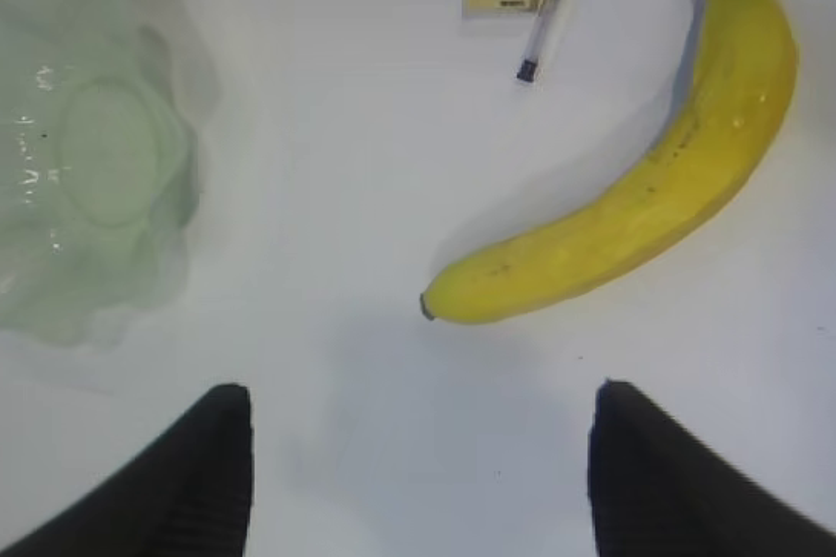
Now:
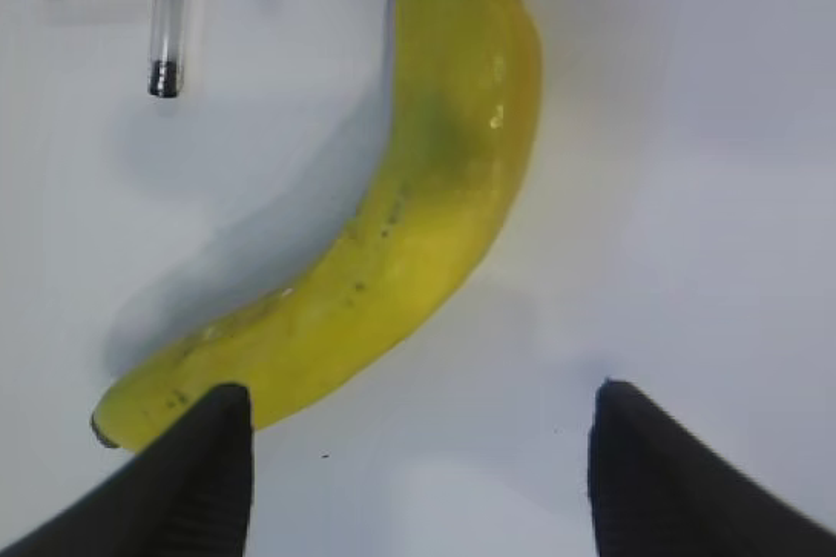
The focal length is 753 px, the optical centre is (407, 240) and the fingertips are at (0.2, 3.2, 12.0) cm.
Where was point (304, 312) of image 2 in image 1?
[608, 207]
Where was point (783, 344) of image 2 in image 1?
out of view
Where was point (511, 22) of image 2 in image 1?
[782, 41]
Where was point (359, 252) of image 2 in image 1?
[655, 167]
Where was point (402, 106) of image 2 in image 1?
[699, 81]
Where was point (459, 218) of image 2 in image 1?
[727, 154]
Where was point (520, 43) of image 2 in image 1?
[785, 53]
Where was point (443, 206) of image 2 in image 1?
[719, 141]
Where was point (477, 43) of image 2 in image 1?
[758, 48]
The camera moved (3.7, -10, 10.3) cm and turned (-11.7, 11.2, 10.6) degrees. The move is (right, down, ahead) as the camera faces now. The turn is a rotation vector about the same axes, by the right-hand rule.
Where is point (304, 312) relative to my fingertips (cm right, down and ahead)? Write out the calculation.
Match in image 1: (608, 207)
Lens distortion: small
Without the rotation = (608, 207) rotated by (11.7, -11.2, -10.6) degrees = (437, 30)
Shift in y = 30 - 312 = -282 px
Pixels from centre = 30 - 240 = -210 px
Depth = (focal length * move down - pixels from centre * move ahead) / shift = (753 * (-10) - (-210) * 10.3) / (-282) = (-7530 - (-2163)) / (-282) = -5367 / (-282) = 19.0 cm
Right of the camera = (x - centre x) * depth / focal length = (304 - 407) * 19.0 / 753 = -2.6 cm
Down from the camera = (y - centre y) * depth / focal length = (312 - 240) * 19.0 / 753 = 1.8 cm
From the fingertips = (right, down, depth) - fingertips = (-2.6, 1.8, 19.0) - (0.2, 3.2, 12.0) = (-2.8, -1.4, 7.0) cm
Is that point where the fingertips would close? no
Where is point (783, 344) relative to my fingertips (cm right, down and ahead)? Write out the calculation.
Match in image 1: out of view, so can't triangulate
Estimated depth ≈ 20.2 cm
Right of the camera = (x - centre x) * depth / focal length = (783 - 407) * 20.2 / 753 = 10.1 cm
Down from the camera = (y - centre y) * depth / focal length = (344 - 240) * 20.2 / 753 = 2.8 cm
From the fingertips = (right, down, depth) - fingertips = (10.1, 2.8, 20.2) - (0.2, 3.2, 12.0) = (9.9, -0.4, 8.2) cm
Is that point where the fingertips would close? no
